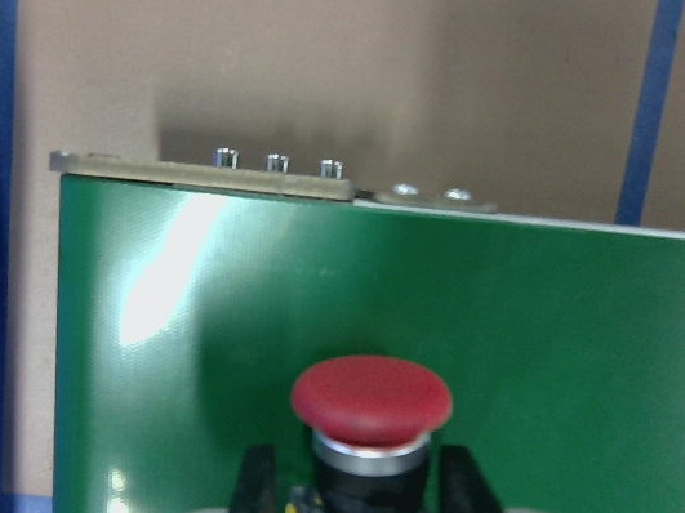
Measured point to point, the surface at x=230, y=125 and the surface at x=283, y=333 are 9.3 cm apart.
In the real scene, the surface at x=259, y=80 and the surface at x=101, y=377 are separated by 11.9 cm, point to point.
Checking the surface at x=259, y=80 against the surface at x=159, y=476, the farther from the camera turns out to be the surface at x=259, y=80.
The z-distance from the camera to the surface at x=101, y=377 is 16.4 cm.
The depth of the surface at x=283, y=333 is 16.6 cm.
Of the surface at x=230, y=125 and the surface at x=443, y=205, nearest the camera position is the surface at x=443, y=205.
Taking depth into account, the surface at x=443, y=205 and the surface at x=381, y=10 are 9.2 cm apart.
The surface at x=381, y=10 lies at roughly 21.9 cm from the camera.
